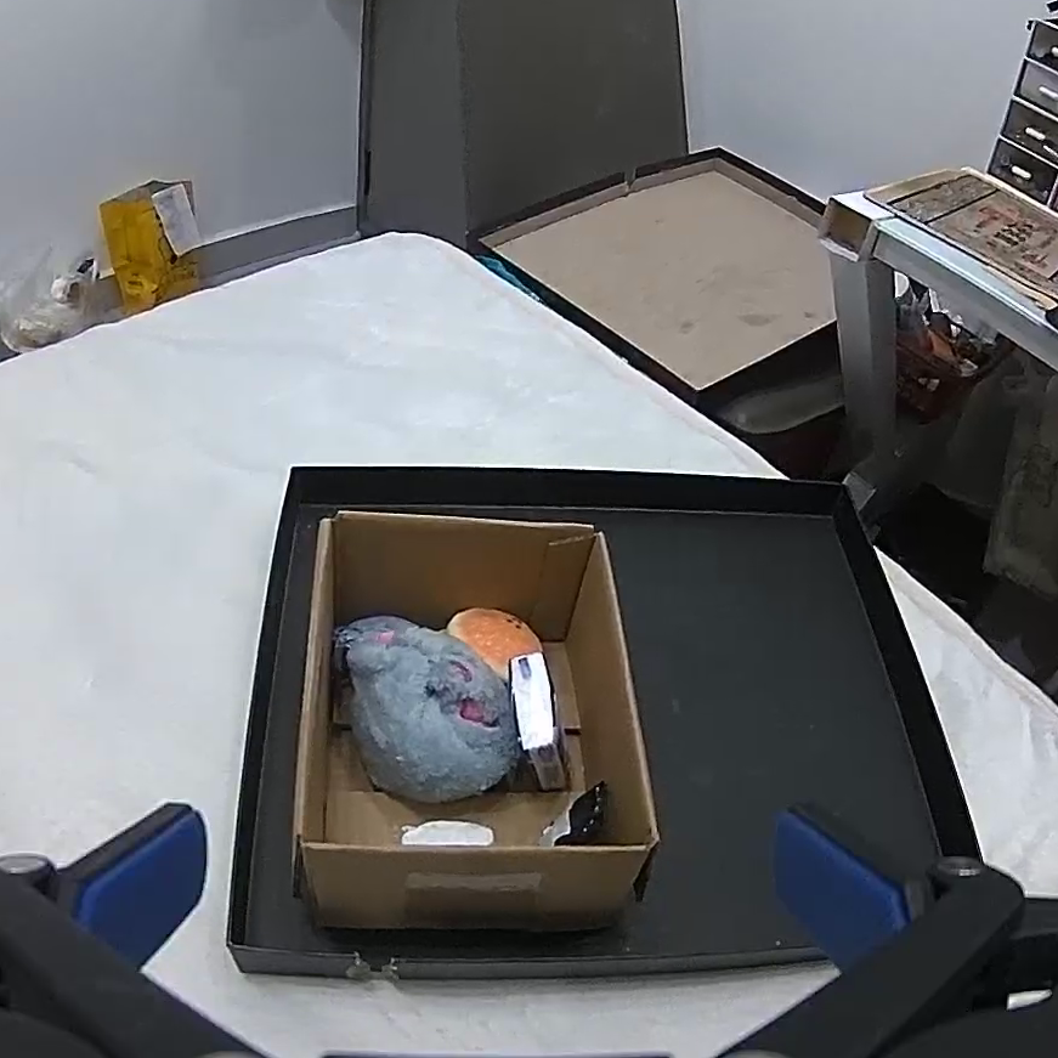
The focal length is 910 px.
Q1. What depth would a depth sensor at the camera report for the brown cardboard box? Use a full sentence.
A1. Measured from the camera, the brown cardboard box is 0.362 metres away.

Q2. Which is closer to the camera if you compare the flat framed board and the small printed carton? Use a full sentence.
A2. Comparing how far the flat framed board and the small printed carton are from the camera, the nearer is the small printed carton.

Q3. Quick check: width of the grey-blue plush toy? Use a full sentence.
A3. From the image, the width of the grey-blue plush toy is estimated at 0.085 metres.

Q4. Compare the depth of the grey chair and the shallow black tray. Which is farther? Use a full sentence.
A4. In this photo, of the grey chair and the shallow black tray, the more distant one is the grey chair.

